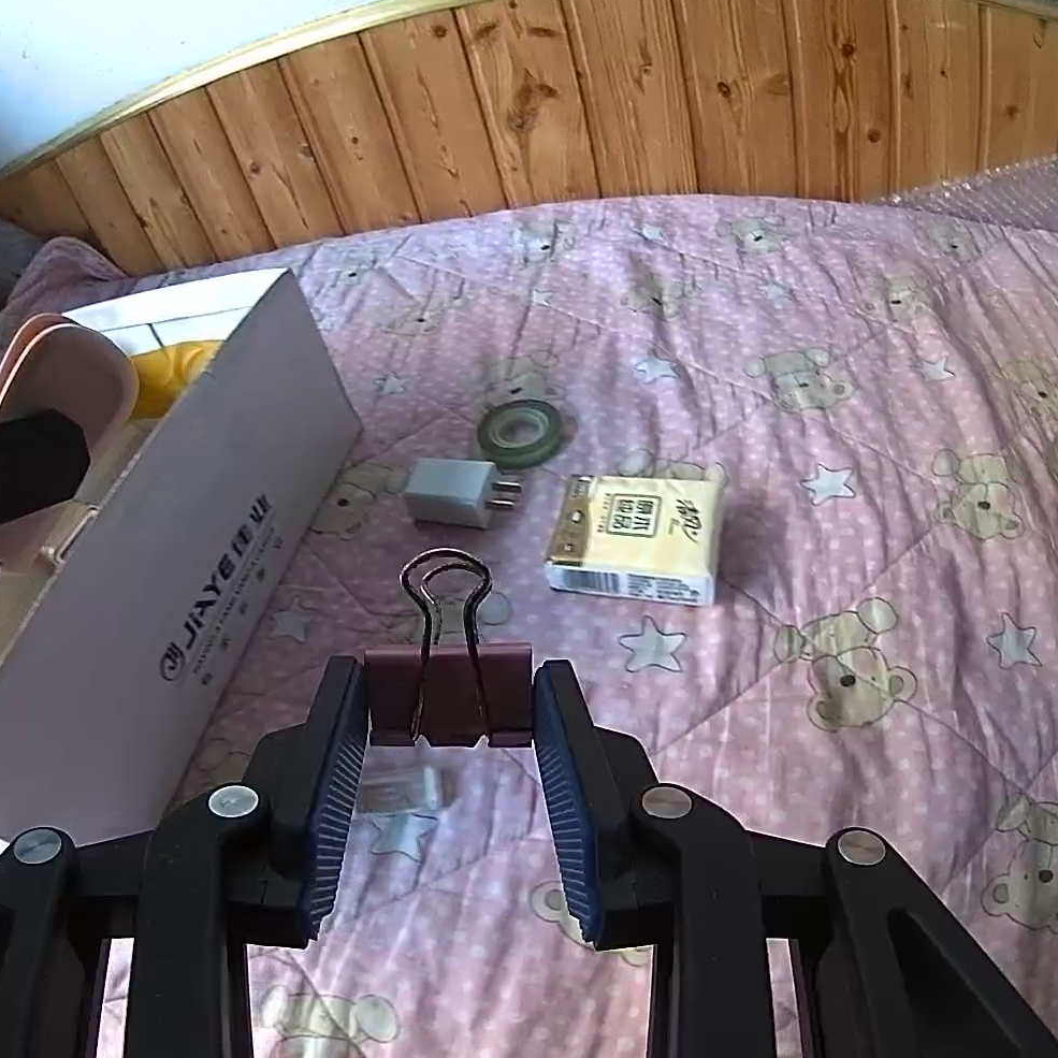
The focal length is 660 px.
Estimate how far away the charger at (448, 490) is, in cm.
34.8
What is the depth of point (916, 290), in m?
0.37
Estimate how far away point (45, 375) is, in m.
0.11
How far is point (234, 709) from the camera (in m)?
0.30
